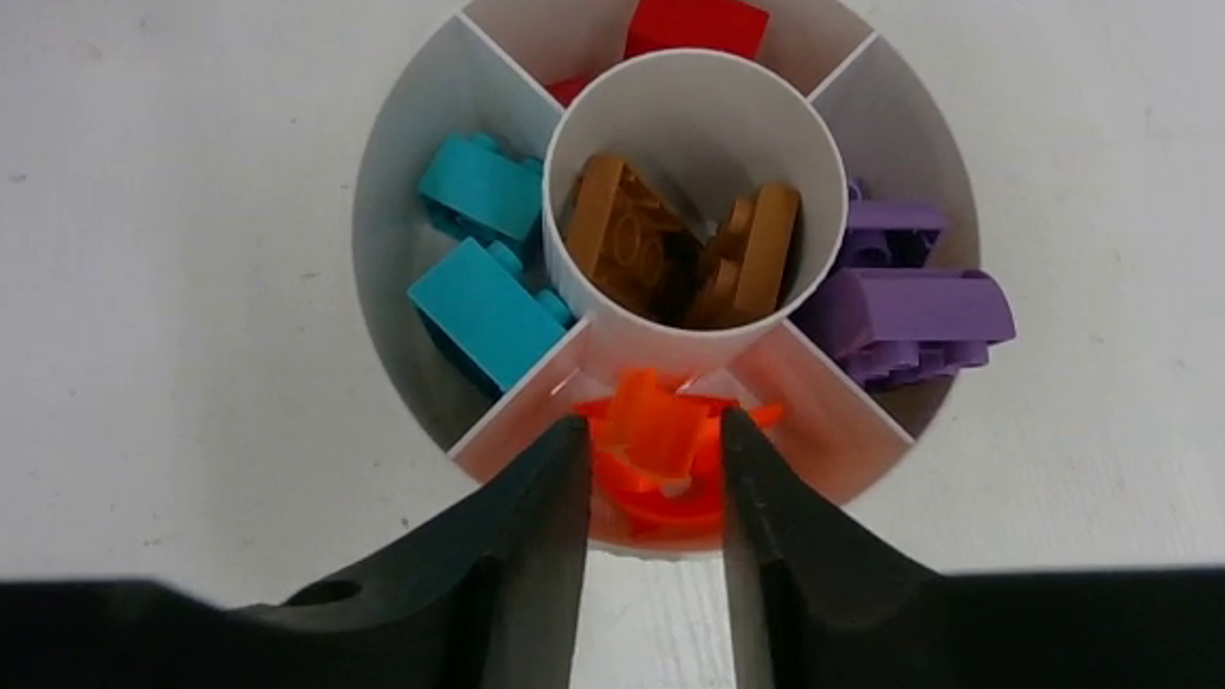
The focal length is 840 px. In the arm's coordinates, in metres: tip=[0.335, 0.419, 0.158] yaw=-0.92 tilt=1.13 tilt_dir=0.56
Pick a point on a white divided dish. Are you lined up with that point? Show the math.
White divided dish: at (711, 124)
Where the gripper would land, going straight down: (598, 478)
Offset right in the image ≈ 0.017 m
Offset up in the image ≈ 0.074 m
Image right, in the arm's axes = (cos(yaw), sin(yaw)) = (cos(-0.92), sin(-0.92)) = (0.606, -0.796)
Image up, in the arm's axes = (-sin(yaw), cos(yaw)) = (0.796, 0.606)
Move = offset right × image right + offset up × image up = 0.017 × (0.606, -0.796) + 0.074 × (0.796, 0.606) = (0.069, 0.031) m
Target = tip + move = (0.335, 0.419) + (0.069, 0.031) = (0.404, 0.450) m
Distance to move = √(0.069² + 0.031²) = 0.076 m
Lined up (within 0.02 m)? 0.076 ≥ 0.02, so no
